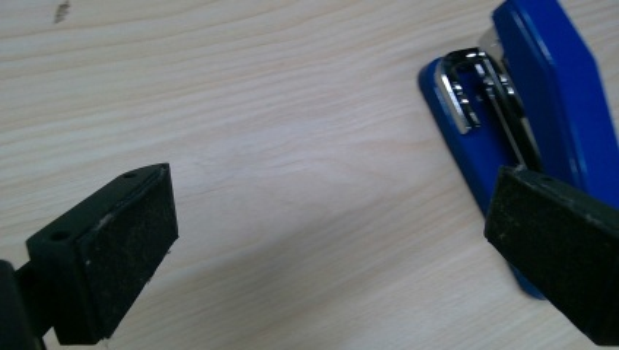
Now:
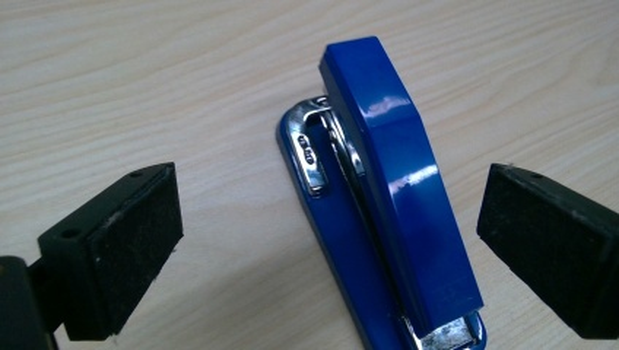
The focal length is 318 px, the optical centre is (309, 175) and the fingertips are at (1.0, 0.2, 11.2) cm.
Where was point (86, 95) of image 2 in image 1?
[252, 36]
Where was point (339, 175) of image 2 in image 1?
[491, 118]
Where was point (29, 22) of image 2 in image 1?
out of view
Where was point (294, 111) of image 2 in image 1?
[443, 60]
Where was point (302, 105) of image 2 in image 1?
[452, 55]
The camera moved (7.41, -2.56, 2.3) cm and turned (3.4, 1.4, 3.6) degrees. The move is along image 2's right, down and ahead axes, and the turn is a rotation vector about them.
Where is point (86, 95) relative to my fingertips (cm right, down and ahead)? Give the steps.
Same point in image 1: (252, 36)
Lens distortion: small
With the camera's turn undone = (252, 36) rotated by (-3.4, -1.4, -3.6) degrees = (237, 61)
Disparity in x = 237 - 86 = 151 px
Pixels from centre = 237 - 309 = -72 px
Depth = (focal length * move right - pixels from centre * move ahead) / disparity = (318 * 7.41 - (-72) * 2.3) / 151 = (2356.38 - (-165.6)) / 151 = 2521.98 / 151 = 16.7 cm
Right of the camera = (x - centre x) * depth / focal length = (86 - 309) * 16.7 / 318 = -11.7 cm
Down from the camera = (y - centre y) * depth / focal length = (95 - 175) * 16.7 / 318 = -4.2 cm
Offset = (right, down, depth) - fingertips = (-11.7, -4.2, 16.7) - (1.0, 0.2, 11.2) = (-12.7, -4.4, 5.5) cm
Between the fingers? no
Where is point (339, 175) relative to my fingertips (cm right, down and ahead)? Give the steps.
Same point in image 1: (491, 118)
Lens distortion: small
With the camera's turn undone = (491, 118) rotated by (-3.4, -1.4, -3.6) degrees = (476, 127)
Disparity in x = 476 - 339 = 137 px
Pixels from centre = 476 - 309 = 167 px
Depth = (focal length * move right - pixels from centre * move ahead) / disparity = (318 * 7.41 - 167 * 2.3) / 137 = (2356.38 - 384.1) / 137 = 1972.28 / 137 = 14.4 cm
Right of the camera = (x - centre x) * depth / focal length = (339 - 309) * 14.4 / 318 = 1.4 cm
Down from the camera = (y - centre y) * depth / focal length = (175 - 175) * 14.4 / 318 = 0.0 cm
Offset = (right, down, depth) - fingertips = (1.4, 0.0, 14.4) - (1.0, 0.2, 11.2) = (0.4, -0.2, 3.2) cm
Between the fingers? no
